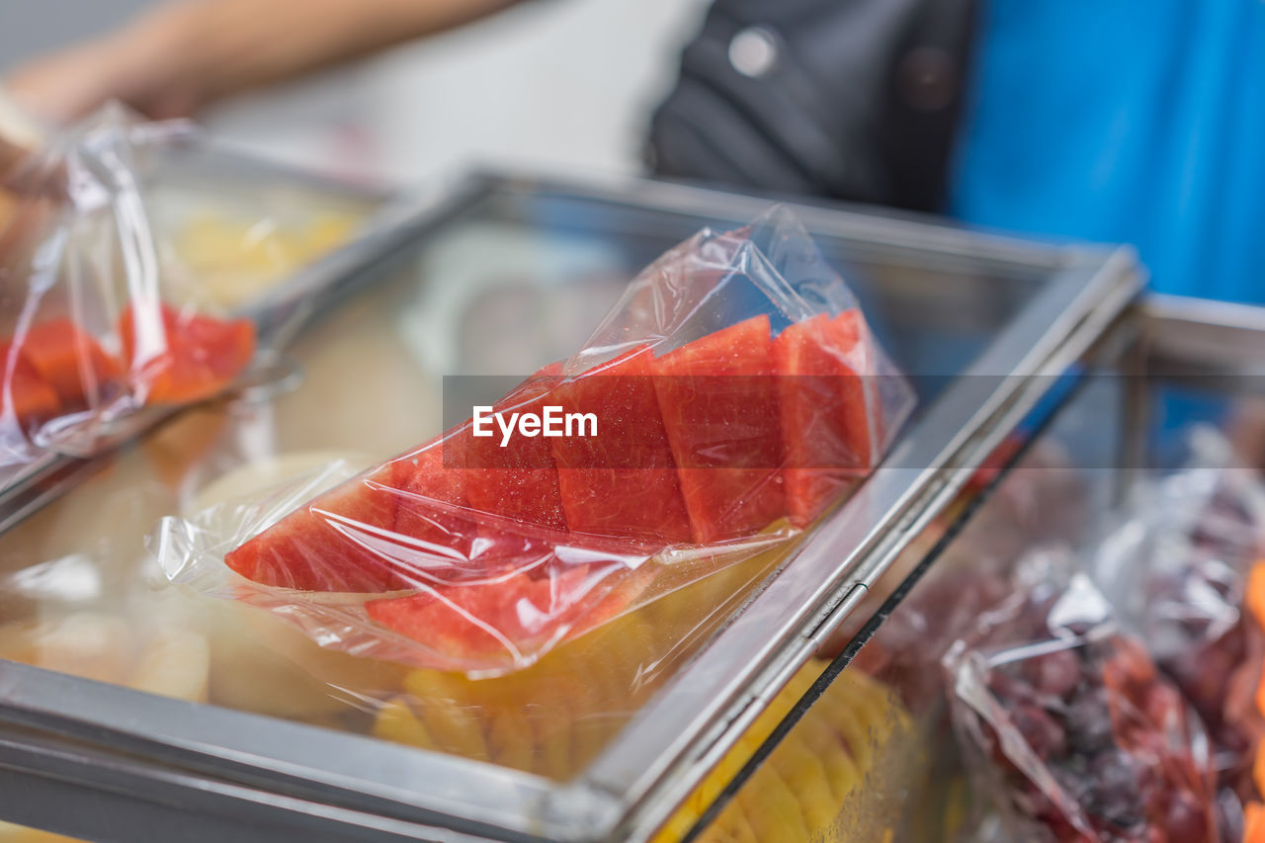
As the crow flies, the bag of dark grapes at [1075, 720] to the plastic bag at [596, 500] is 18.9 cm.
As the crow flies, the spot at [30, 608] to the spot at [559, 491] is 17.4 cm.
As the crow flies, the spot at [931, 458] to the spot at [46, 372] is 32.0 cm.
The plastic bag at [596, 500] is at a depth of 48.3 cm.
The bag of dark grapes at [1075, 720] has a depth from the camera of 55.2 cm.
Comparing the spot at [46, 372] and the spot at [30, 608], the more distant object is the spot at [46, 372].
